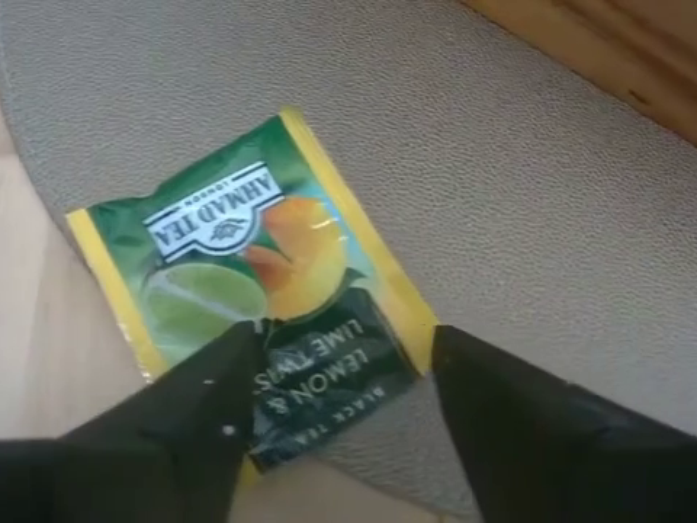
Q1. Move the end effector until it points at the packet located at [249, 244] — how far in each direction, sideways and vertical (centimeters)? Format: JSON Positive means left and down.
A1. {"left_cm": 2.4, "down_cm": -2.1}

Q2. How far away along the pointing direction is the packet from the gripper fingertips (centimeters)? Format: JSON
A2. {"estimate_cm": 1.1}

